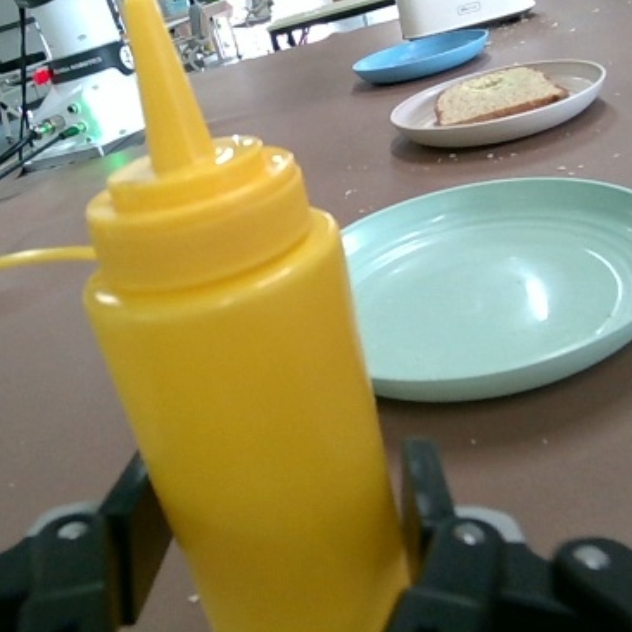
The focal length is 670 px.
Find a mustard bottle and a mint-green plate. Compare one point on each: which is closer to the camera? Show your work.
Mustard bottle: pixel (220, 304), depth ≈ 9.6 cm
Mint-green plate: pixel (496, 287), depth ≈ 34.4 cm
Comparison: 9.6 < 34.4
Answer: mustard bottle
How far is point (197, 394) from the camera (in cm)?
10.0
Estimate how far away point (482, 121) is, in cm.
54.0
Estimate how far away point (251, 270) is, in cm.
9.9
